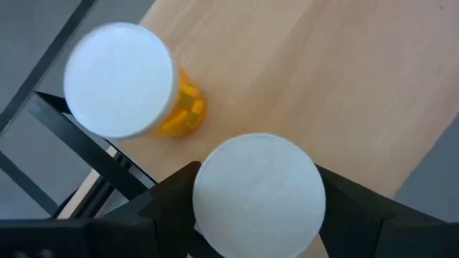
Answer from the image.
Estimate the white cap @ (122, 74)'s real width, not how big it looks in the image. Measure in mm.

Approx. 42 mm

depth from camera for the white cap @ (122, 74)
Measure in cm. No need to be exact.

Approx. 8 cm

